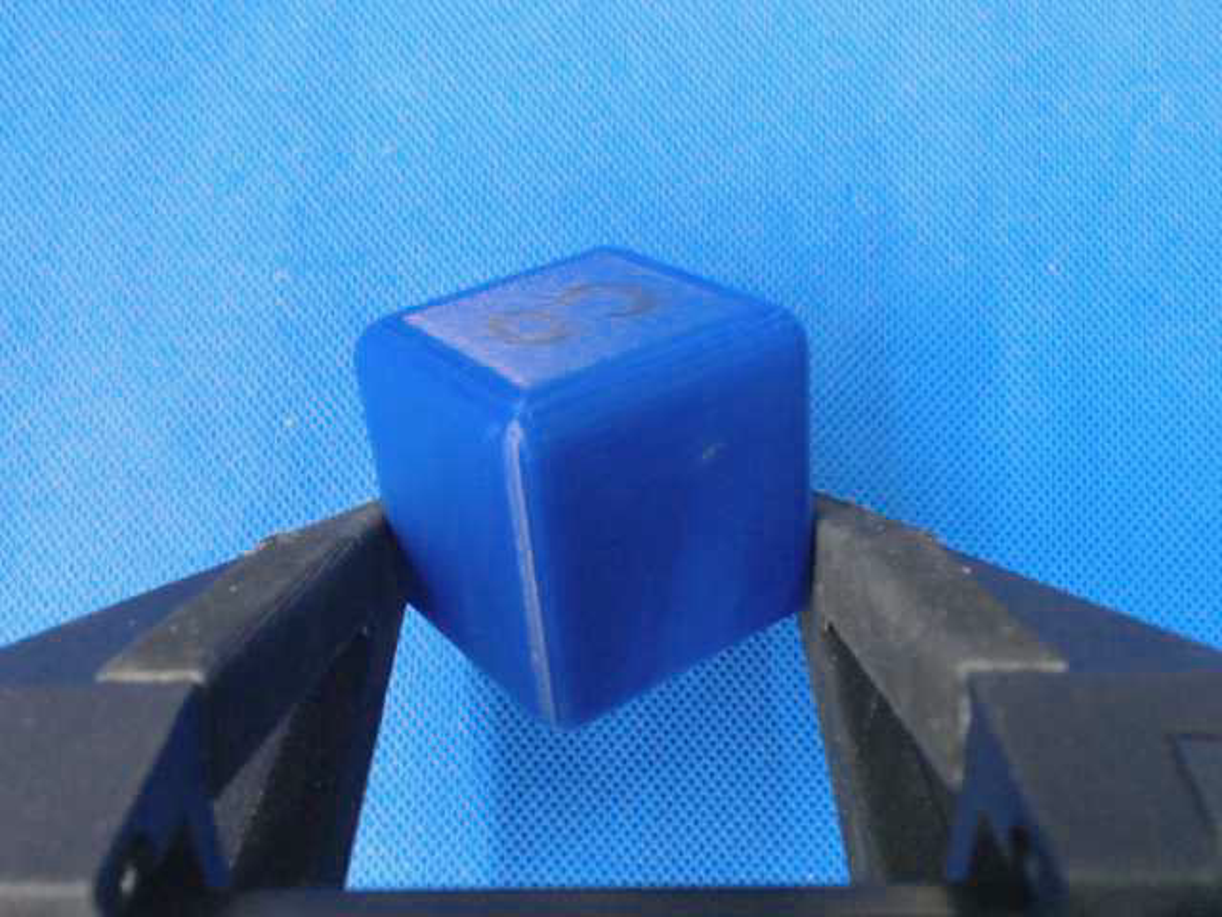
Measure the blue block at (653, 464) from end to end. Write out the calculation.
True size ≈ 4.4 cm
Opposite edges: (403, 544), (806, 416)
Size in the image = √((806 − 403)² + (544 − 416)²) = 423 px
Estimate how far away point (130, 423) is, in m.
0.183
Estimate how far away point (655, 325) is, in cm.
11.5
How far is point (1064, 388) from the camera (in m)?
0.190
